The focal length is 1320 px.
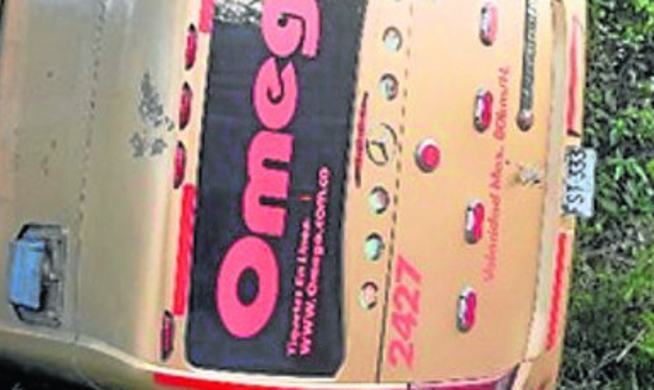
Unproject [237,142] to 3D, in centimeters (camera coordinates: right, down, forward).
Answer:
(-28, -16, 408)

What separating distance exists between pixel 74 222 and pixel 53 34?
0.71 metres

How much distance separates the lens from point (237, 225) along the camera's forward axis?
406cm

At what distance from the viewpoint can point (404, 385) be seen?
4433 mm

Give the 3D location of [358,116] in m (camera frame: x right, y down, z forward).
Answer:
(0.10, -0.25, 4.31)

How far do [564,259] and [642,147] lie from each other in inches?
102

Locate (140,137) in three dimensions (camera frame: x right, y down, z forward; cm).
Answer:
(-57, -18, 401)

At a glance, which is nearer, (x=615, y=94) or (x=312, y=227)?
(x=312, y=227)

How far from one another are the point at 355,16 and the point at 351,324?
100cm

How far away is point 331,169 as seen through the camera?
4251mm

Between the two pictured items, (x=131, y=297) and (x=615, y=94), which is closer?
(x=131, y=297)

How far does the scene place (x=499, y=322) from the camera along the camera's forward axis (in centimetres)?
470

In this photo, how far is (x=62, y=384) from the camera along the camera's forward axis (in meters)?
4.76

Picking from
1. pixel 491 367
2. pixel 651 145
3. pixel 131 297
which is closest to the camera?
pixel 131 297

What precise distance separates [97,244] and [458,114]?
1.33 metres

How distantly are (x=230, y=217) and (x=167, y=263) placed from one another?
0.27 m

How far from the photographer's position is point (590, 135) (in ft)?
24.0

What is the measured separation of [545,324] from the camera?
4903 millimetres

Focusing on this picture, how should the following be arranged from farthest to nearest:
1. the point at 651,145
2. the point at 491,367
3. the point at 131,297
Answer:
the point at 651,145
the point at 491,367
the point at 131,297

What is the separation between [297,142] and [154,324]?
752 mm

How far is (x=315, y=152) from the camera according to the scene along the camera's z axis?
4.23 m

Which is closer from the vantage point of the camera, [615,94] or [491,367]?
[491,367]

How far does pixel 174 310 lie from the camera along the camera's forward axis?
3915 mm
